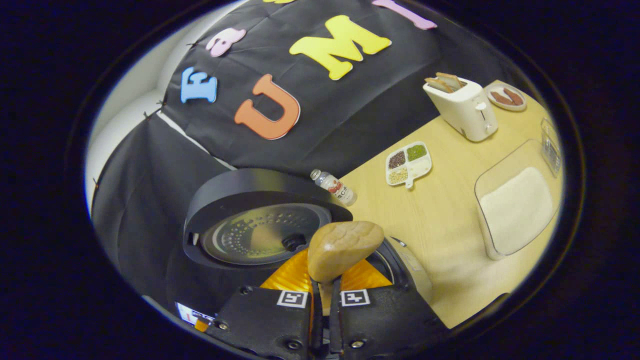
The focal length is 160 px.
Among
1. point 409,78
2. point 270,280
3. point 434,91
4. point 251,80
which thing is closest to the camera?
point 270,280

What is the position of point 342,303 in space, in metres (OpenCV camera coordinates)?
(0.010, 0.066, 0.056)

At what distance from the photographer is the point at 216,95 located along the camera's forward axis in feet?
1.774

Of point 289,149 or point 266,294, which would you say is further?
point 289,149

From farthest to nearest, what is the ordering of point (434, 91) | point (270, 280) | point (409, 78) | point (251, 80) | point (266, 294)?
1. point (251, 80)
2. point (409, 78)
3. point (434, 91)
4. point (270, 280)
5. point (266, 294)

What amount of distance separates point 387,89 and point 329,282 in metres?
0.702

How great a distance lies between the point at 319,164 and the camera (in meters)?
0.769

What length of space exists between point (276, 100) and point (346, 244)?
0.710 m

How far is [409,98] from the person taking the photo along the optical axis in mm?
504

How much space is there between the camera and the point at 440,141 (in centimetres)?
39.7

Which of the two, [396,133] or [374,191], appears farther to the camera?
[396,133]

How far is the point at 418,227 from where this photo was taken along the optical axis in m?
0.317

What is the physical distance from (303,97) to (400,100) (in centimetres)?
40.2

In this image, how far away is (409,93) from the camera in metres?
0.488

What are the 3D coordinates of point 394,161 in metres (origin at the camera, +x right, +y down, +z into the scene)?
(0.254, -0.087, 0.519)

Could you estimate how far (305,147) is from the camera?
723 millimetres

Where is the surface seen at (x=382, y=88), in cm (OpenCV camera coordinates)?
(24.4, -43.0, 50.7)

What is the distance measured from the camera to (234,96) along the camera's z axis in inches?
22.15

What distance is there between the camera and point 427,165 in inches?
15.21

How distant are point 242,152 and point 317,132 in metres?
0.383

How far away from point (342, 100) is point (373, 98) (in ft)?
0.422

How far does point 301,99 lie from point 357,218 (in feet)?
1.878

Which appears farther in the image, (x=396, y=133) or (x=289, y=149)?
(x=289, y=149)
